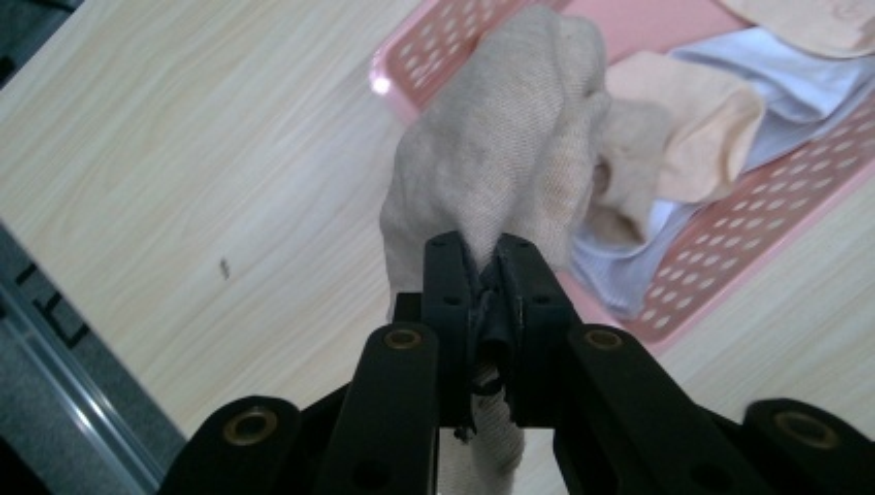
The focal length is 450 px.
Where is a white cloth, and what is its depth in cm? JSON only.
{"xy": [816, 87], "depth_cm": 25.2}
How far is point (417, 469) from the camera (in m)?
0.049
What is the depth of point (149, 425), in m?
1.041
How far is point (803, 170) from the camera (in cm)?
25.0
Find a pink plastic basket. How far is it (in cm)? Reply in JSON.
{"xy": [739, 232], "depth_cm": 24.9}
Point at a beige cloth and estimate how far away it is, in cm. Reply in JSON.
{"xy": [715, 106], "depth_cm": 26.5}
